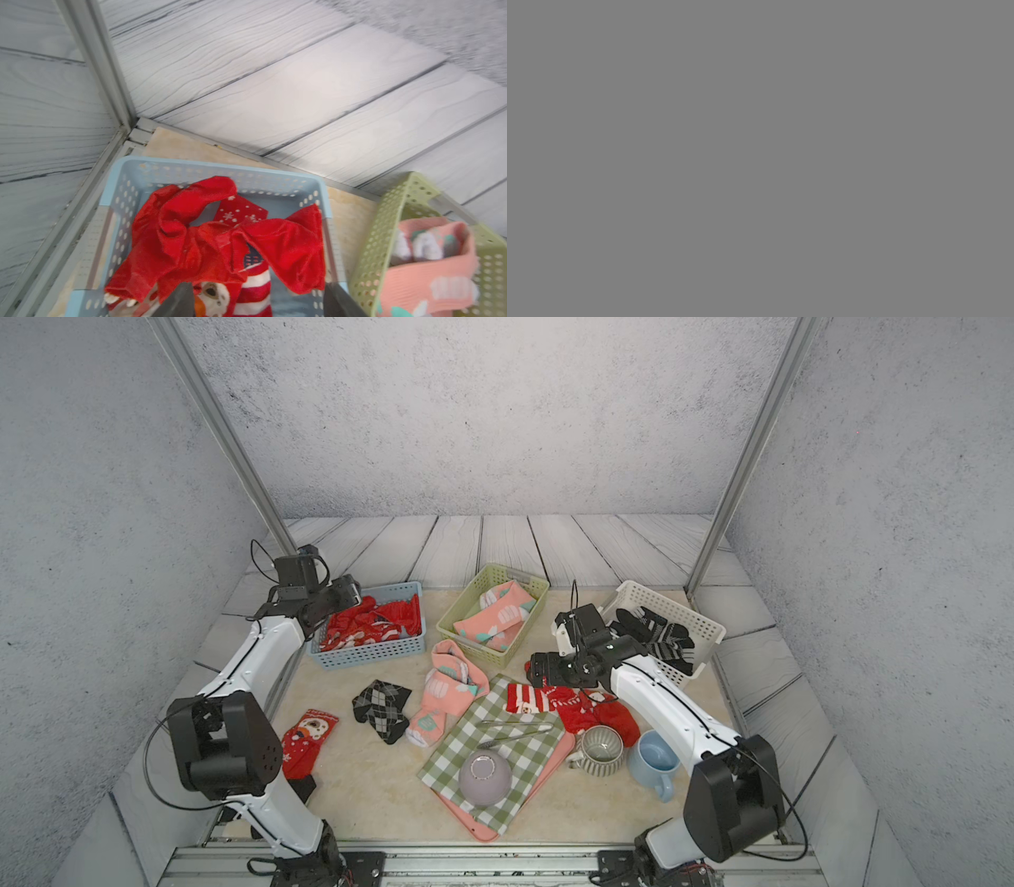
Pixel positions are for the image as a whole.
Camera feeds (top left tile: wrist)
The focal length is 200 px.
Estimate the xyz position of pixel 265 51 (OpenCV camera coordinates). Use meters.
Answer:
(0.015, -0.132, 0.276)

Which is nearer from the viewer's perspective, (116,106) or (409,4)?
(409,4)

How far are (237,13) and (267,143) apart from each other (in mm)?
205

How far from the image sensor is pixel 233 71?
304 millimetres

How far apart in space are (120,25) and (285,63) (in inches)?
8.97

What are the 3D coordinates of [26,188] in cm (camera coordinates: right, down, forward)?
(-29.2, 3.7, 25.2)

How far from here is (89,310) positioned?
0.183 m

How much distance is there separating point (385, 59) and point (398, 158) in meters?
0.191

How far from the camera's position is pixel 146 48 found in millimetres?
301

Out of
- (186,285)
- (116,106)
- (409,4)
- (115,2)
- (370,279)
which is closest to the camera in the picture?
(186,285)

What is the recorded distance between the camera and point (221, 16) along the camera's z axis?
0.255 meters

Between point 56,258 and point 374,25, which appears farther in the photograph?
point 56,258

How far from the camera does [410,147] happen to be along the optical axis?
0.348 m

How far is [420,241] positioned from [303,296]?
0.706 ft

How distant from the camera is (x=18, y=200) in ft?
0.806

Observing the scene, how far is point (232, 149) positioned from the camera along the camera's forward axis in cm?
41.5

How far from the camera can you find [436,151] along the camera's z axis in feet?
1.134
